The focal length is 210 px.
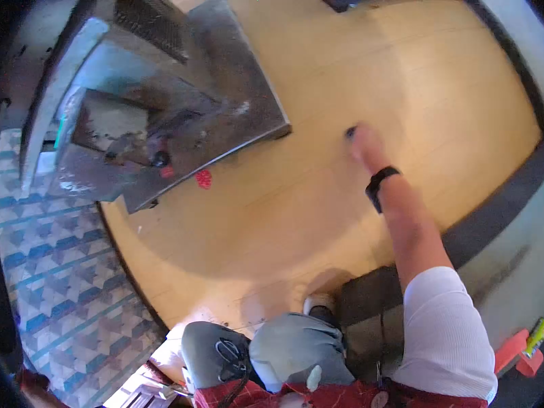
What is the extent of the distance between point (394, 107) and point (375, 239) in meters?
0.365

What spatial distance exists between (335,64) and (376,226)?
0.459m

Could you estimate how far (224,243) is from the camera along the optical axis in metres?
0.614

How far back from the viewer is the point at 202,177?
599mm

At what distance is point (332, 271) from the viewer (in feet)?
1.817

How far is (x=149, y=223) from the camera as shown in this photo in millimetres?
682

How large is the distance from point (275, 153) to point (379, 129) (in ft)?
0.949

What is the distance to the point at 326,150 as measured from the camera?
1.712 feet

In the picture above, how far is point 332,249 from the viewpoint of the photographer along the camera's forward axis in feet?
1.780

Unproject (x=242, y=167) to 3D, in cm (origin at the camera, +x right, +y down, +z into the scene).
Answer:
(-8.4, -10.1, 57.9)

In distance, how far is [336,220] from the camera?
0.533m

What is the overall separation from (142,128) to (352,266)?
1.966ft

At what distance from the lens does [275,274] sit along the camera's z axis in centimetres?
59.5

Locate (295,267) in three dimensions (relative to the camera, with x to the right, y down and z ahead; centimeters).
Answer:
(6.5, 18.1, 57.5)

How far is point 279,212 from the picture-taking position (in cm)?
56.6

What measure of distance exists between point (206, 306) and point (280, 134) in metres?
0.642

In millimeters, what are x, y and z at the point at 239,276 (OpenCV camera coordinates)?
(-105, 228, 625)
